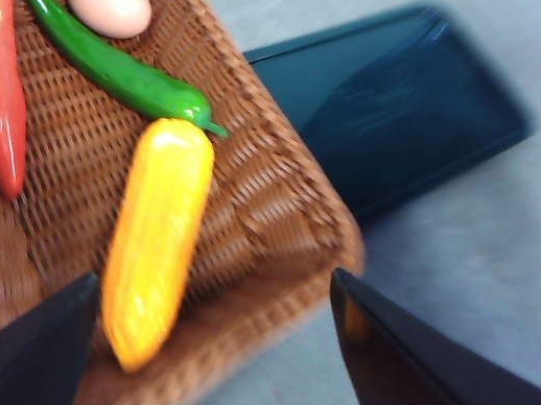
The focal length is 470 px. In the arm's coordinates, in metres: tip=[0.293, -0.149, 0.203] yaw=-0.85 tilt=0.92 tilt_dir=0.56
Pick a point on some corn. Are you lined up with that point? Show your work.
Corn: at (158, 227)
Where the gripper would land if it went straight down: (163, 362)
Gap right in the picture ≈ -0.007 m
Gap up in the picture ≈ 0.069 m
Picture right, in the arm's axes = (cos(yaw), sin(yaw)) = (cos(-0.85), sin(-0.85)) = (0.660, -0.751)
Picture up, in the arm's axes = (-sin(yaw), cos(yaw)) = (0.751, 0.660)
Move = gap right * picture right + gap up * picture up = -0.007 * (0.660, -0.751) + 0.069 * (0.751, 0.660) = (0.047, 0.051) m
Goal = tip + move = (0.293, -0.149) + (0.047, 0.051) = (0.340, -0.098) m
Distance to move = sqrt(0.047^2 + 0.051^2) = 0.069 m
Lined up (within 0.02 m)? 0.069 >= 0.02, so no
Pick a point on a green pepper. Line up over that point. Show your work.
Green pepper: at (141, 86)
Where the gripper would land if it went straight down: (163, 362)
Gap right in the picture ≈ -0.024 m
Gap up in the picture ≈ 0.171 m
Picture right, in the arm's axes = (cos(yaw), sin(yaw)) = (cos(-0.85), sin(-0.85)) = (0.660, -0.751)
Picture up, in the arm's axes = (-sin(yaw), cos(yaw)) = (0.751, 0.660)
Move = gap right * picture right + gap up * picture up = -0.024 * (0.660, -0.751) + 0.171 * (0.751, 0.660) = (0.113, 0.131) m
Goal = tip + move = (0.293, -0.149) + (0.113, 0.131) = (0.406, -0.018) m
Distance to move = sqrt(0.113^2 + 0.131^2) = 0.173 m
Lined up to begin with (within 0.02 m)? 0.173 >= 0.02, so no
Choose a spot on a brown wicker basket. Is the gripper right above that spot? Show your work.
Brown wicker basket: at (278, 229)
Where the gripper would land if it went straight down: (163, 362)
Gap right in the picture ≈ 0.071 m
Gap up in the picture ≈ 0.085 m
Picture right, in the arm's axes = (cos(yaw), sin(yaw)) = (cos(-0.85), sin(-0.85)) = (0.660, -0.751)
Picture up, in the arm's axes = (-sin(yaw), cos(yaw)) = (0.751, 0.660)
Move = gap right * picture right + gap up * picture up = 0.071 * (0.660, -0.751) + 0.085 * (0.751, 0.660) = (0.111, 0.003) m
Goal = tip + move = (0.293, -0.149) + (0.111, 0.003) = (0.404, -0.146) m
Distance to move = sqrt(0.111^2 + 0.003^2) = 0.111 m
Lined up (within 0.02 m)? 0.111 >= 0.02, so no
